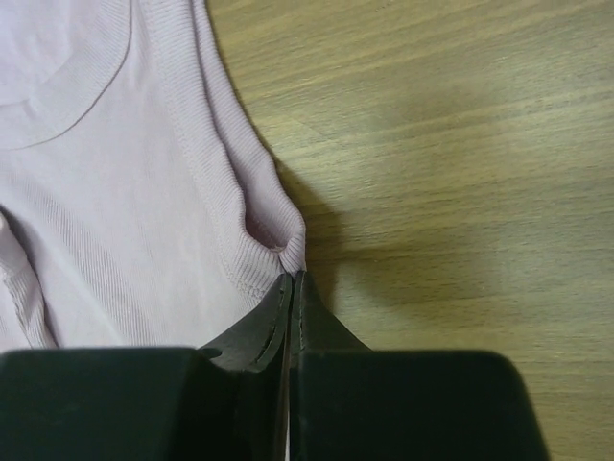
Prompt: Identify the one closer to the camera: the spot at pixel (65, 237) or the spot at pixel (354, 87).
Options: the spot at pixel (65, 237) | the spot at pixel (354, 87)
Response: the spot at pixel (354, 87)

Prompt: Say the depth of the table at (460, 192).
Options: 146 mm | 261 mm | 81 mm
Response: 146 mm

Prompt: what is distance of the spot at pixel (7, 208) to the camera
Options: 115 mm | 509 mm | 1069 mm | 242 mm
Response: 242 mm

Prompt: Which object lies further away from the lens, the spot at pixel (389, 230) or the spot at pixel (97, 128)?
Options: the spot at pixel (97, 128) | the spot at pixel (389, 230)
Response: the spot at pixel (97, 128)

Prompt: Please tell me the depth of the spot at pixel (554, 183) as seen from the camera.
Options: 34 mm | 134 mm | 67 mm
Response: 134 mm

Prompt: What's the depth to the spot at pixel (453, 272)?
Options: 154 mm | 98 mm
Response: 154 mm

